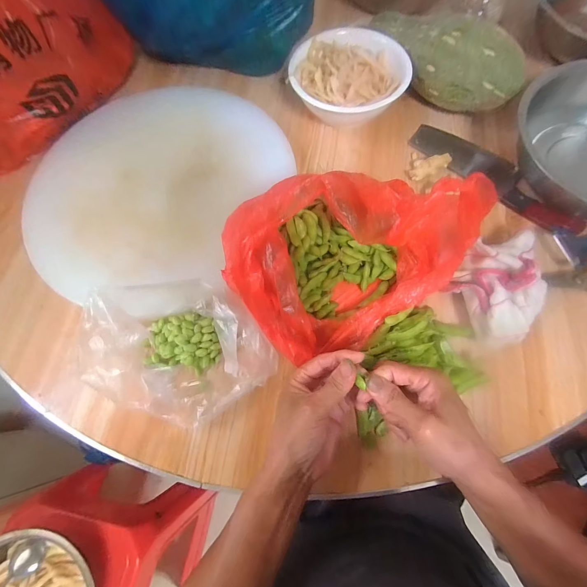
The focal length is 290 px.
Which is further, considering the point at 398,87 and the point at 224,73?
the point at 224,73

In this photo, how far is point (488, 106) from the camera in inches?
17.83

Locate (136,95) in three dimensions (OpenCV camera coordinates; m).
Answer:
(-0.292, -0.369, 0.542)

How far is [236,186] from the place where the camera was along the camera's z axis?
459 mm

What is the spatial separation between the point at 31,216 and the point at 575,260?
0.770 meters

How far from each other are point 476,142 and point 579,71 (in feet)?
0.470

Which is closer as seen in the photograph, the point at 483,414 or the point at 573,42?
the point at 483,414

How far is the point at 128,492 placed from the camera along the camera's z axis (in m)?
0.717

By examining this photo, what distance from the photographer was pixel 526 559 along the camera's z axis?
10.50 inches

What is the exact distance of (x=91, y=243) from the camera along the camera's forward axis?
0.415 meters

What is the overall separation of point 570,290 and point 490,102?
0.992ft

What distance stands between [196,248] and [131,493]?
679 millimetres

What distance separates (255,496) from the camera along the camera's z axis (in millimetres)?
277

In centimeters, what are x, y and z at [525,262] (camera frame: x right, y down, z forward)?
(28.6, -3.8, 35.8)

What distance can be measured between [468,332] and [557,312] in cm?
12.8

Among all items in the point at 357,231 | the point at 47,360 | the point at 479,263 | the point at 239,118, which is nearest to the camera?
the point at 357,231

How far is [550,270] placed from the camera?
0.416 metres

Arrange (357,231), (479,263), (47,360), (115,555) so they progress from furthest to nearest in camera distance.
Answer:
1. (115,555)
2. (47,360)
3. (479,263)
4. (357,231)

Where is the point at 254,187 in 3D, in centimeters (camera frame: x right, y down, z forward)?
(-6.2, -16.8, 46.0)

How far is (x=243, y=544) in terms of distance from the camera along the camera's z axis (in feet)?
0.906

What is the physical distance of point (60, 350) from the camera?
0.439 meters

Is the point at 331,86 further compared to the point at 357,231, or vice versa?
the point at 331,86

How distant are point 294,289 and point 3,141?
0.522 m
